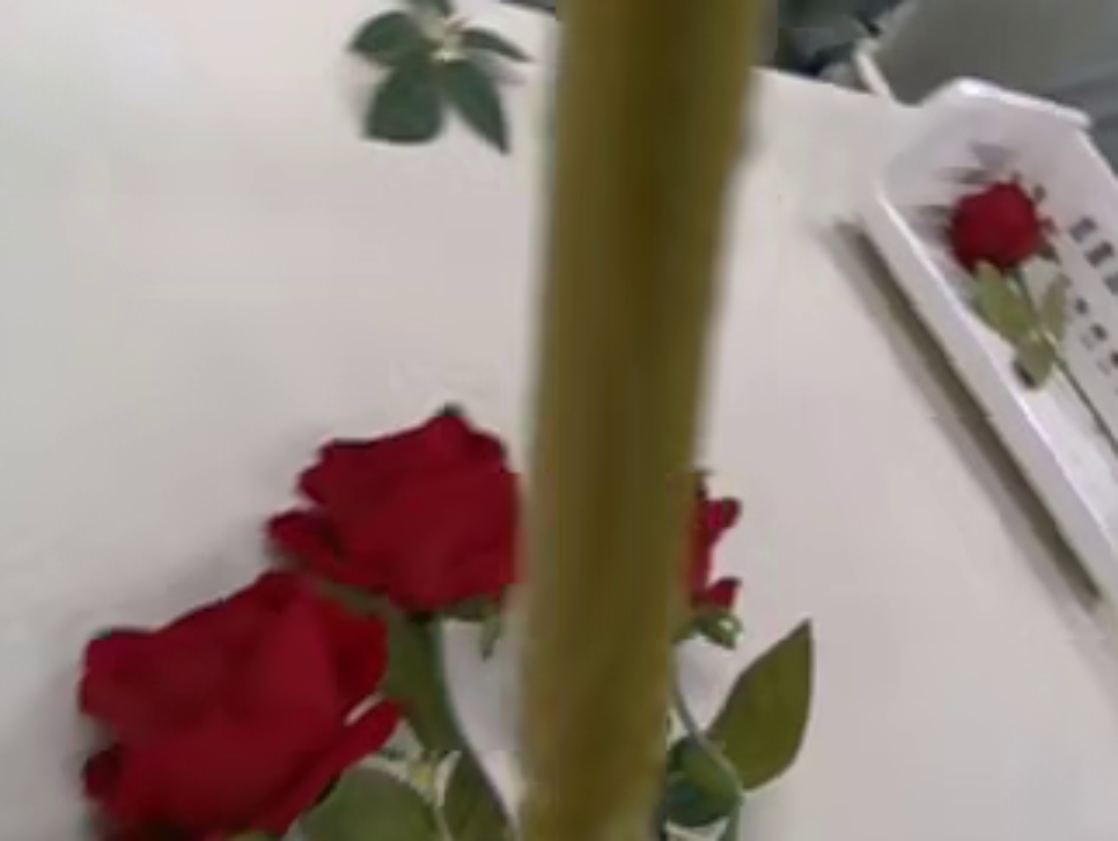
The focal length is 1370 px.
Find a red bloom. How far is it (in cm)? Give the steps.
Position in the image: (1005, 227)
Edge pixels: (953, 243), (1036, 216)
Span in pixels = √((1036 − 953)² + (243 − 216)²) = 87 px
Actual span ≈ 6.0 cm
Depth = focal length × actual span ÷ span in pixels = 1370 × 6.0 ÷ 87 = 94.5 cm
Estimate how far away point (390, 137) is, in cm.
63.3
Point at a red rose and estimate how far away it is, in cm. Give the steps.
Position in the image: (258, 707)
Edge pixels: (83, 773), (384, 665)
Span in pixels = √((384 − 83)² + (773 − 665)²) = 320 px
Actual span ≈ 8.5 cm
Depth = focal length × actual span ÷ span in pixels = 1370 × 8.5 ÷ 320 = 36.4 cm
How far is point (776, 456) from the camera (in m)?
0.702
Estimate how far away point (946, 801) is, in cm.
62.7
